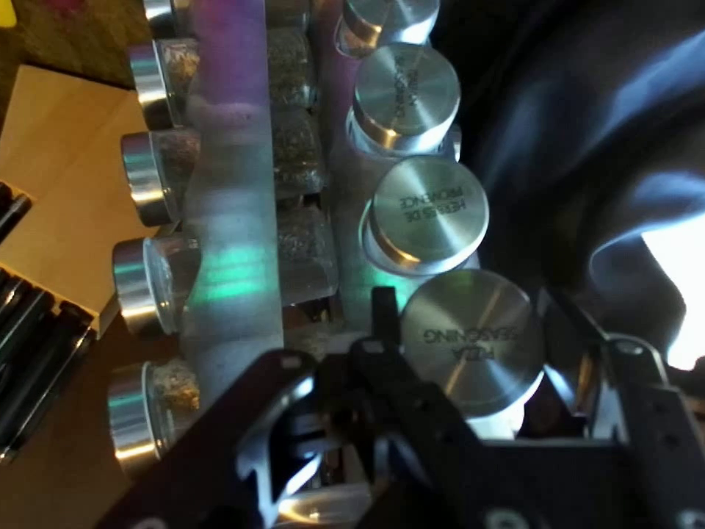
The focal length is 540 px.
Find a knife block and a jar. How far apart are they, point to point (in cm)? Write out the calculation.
Knife block: pixel (64, 183), depth ≈ 45.4 cm
Jar: pixel (471, 341), depth ≈ 14.9 cm
Gap in the image plane ≈ 29.9 cm
Depth gap = 45.4 − 14.9 = 30.5 cm
Straight-line distance = √(gap in the image plane² + depth gap²) = √(29.9² + 30.5²) = 42.7 cm
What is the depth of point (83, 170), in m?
0.464
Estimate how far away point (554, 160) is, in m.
0.429
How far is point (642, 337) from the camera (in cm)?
38.5
